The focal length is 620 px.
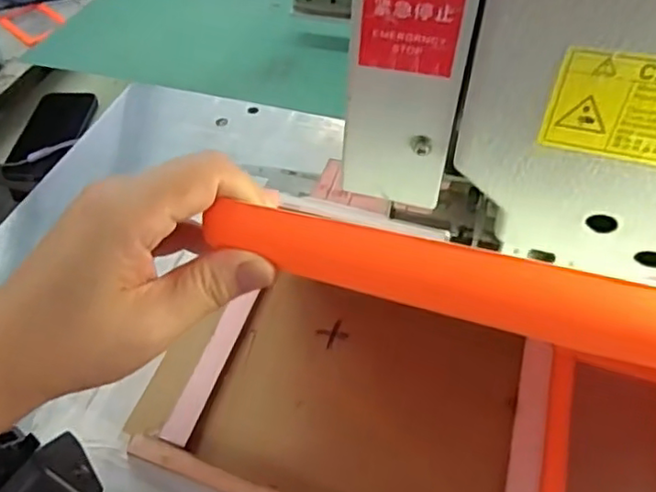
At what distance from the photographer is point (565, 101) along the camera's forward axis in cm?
22.0

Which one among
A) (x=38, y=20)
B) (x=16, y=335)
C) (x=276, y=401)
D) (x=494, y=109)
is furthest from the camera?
(x=38, y=20)

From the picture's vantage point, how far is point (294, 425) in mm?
339

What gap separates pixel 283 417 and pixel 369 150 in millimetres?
156

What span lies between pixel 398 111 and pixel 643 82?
8.2 cm

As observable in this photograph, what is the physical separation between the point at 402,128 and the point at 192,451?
190mm

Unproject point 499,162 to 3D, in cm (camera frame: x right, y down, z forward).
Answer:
(6.2, -3.2, 24.5)

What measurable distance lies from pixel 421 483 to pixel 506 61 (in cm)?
20.9

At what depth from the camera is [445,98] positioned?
0.240 m

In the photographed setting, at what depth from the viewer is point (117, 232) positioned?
0.209 metres

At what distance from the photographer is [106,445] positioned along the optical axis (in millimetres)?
318

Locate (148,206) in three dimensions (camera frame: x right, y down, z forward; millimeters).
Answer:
(-65, -14, 212)

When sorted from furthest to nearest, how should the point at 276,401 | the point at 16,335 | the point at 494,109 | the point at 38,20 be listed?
1. the point at 38,20
2. the point at 276,401
3. the point at 494,109
4. the point at 16,335

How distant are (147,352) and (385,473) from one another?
0.157 m

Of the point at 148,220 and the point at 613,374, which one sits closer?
the point at 148,220

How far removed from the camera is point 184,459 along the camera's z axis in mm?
308

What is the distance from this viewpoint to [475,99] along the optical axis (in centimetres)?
23.2

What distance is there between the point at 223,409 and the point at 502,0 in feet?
0.792

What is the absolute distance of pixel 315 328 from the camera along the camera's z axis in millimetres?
376

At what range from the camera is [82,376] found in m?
0.217

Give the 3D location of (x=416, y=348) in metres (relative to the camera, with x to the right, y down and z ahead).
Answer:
(0.047, 0.057, 0.371)

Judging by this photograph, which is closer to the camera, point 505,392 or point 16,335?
point 16,335

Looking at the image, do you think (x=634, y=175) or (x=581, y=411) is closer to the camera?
(x=634, y=175)
